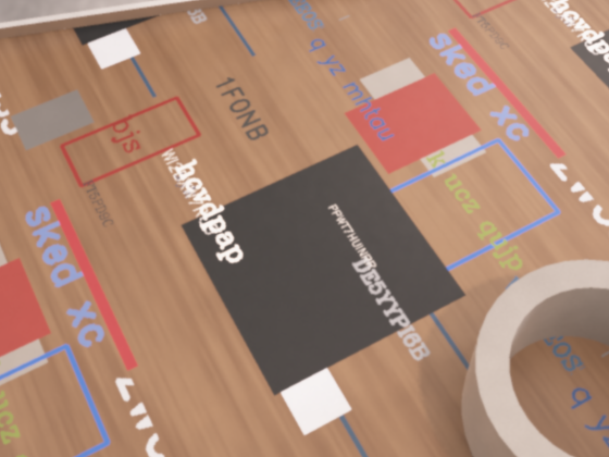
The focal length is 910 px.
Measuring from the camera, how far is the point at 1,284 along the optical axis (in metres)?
0.443

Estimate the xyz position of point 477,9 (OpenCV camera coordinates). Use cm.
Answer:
(10.3, -12.9, 53.1)

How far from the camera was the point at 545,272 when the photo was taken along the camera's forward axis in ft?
1.259

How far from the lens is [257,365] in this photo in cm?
41.8

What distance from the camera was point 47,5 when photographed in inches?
20.66

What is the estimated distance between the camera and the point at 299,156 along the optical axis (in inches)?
18.83

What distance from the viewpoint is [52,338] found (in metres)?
0.427

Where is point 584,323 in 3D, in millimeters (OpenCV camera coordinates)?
(126, 43, 408)

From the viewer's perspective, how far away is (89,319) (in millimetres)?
432

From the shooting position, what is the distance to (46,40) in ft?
1.728

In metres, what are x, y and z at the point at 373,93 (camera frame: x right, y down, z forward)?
(0.038, -0.075, 0.499)

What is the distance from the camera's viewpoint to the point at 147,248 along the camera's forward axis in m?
0.451
